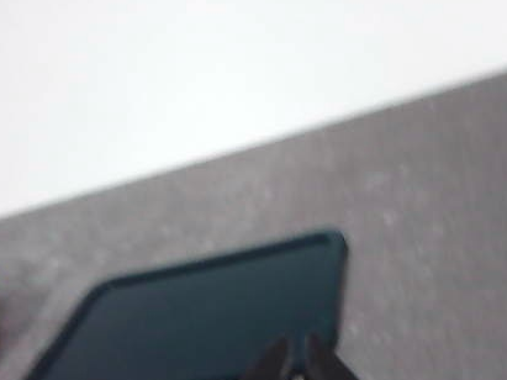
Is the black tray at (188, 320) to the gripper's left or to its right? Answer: Left, judging by the image.
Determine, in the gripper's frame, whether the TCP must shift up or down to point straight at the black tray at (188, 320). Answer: You'd move down.
